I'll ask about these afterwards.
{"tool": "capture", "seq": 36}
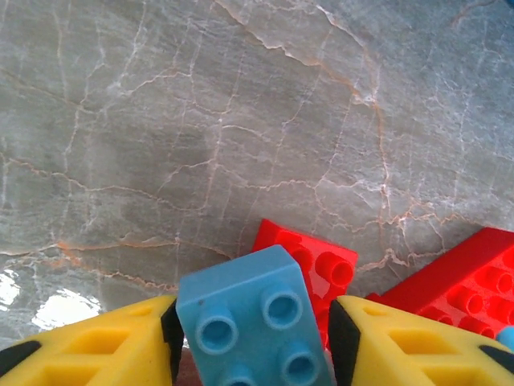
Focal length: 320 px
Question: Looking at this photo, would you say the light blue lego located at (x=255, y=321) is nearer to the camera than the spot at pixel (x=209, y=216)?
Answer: Yes.

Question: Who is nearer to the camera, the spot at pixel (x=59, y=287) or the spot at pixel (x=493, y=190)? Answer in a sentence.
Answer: The spot at pixel (x=59, y=287) is nearer the lens.

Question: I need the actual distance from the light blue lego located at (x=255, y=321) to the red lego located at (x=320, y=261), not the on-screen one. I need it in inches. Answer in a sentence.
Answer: They're about 1.5 inches apart.

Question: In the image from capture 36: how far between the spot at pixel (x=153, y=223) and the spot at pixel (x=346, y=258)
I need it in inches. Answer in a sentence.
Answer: The distance is about 2.7 inches.

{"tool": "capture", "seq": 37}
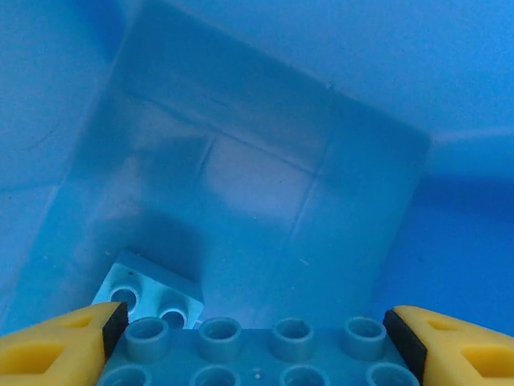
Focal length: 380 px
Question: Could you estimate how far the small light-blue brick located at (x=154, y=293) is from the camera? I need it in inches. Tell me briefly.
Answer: Around 4.9 inches.

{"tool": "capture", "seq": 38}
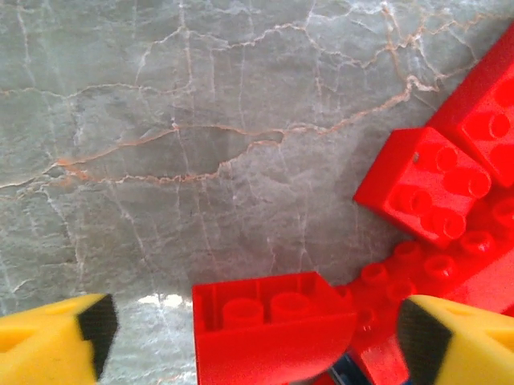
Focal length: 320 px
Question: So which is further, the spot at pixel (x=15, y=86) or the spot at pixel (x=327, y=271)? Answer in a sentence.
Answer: The farther one is the spot at pixel (x=327, y=271).

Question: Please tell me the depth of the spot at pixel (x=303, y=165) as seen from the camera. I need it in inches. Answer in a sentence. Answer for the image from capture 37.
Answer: I'd say 5.7 inches.

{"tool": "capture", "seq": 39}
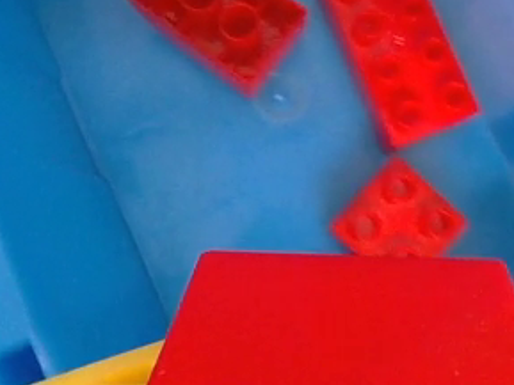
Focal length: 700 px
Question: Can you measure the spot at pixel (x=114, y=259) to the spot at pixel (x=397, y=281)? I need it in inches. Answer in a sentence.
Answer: It's about 5.5 inches.

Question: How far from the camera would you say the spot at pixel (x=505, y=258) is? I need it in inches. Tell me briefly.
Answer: Somewhere near 9.1 inches.

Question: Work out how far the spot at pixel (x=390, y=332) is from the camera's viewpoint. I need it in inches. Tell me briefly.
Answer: Somewhere near 2.7 inches.

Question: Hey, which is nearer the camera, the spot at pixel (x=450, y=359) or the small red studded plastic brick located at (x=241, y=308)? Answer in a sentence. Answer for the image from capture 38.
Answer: I'd say the spot at pixel (x=450, y=359).

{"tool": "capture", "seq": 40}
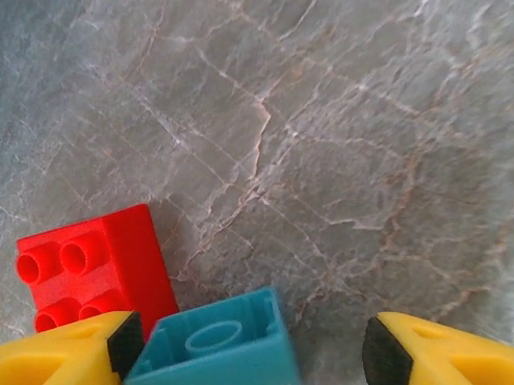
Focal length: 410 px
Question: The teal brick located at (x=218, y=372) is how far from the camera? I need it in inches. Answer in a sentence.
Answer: Its depth is about 3.0 inches.

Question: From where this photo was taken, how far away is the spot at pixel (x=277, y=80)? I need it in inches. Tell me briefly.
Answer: 3.9 inches.

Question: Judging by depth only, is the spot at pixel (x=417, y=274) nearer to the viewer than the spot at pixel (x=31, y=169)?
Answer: Yes.

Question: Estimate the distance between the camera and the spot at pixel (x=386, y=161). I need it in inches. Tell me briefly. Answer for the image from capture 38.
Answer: Somewhere near 4.5 inches.

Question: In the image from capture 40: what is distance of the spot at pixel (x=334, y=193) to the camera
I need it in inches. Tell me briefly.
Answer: Roughly 3.9 inches from the viewpoint.

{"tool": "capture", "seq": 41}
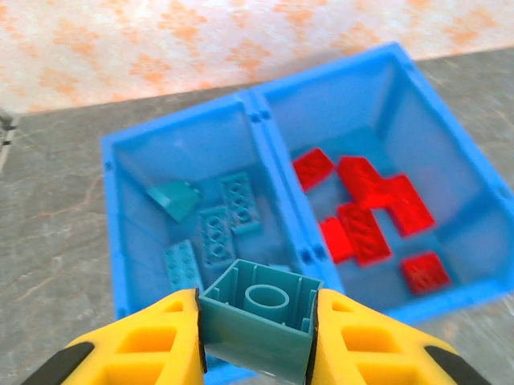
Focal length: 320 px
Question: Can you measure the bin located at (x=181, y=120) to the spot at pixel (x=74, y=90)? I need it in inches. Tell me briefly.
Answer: Estimated: 11.4 inches.

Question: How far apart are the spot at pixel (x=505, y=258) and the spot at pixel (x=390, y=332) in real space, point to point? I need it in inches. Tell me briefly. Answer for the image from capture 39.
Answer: About 7.0 inches apart.

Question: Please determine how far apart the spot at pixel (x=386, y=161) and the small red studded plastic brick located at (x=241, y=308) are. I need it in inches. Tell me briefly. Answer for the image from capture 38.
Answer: Roughly 2.8 inches in a straight line.

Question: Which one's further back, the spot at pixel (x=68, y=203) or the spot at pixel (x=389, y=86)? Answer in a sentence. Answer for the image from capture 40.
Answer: The more distant is the spot at pixel (x=68, y=203).

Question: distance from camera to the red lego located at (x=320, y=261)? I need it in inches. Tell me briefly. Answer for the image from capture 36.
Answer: 4.2 inches from the camera.

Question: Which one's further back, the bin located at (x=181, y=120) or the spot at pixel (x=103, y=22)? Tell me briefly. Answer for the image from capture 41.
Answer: Farther: the spot at pixel (x=103, y=22)

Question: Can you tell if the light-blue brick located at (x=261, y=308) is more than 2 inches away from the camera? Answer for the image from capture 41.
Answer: Yes.

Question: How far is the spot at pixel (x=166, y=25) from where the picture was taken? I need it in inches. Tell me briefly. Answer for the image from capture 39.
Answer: 8.9 inches or so.

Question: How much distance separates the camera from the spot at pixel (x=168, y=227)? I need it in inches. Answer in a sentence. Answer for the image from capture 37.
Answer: It's about 5.4 inches away.

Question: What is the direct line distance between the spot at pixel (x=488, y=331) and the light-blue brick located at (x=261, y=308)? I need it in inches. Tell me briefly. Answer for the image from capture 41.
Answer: Straight line: 12.2 inches.

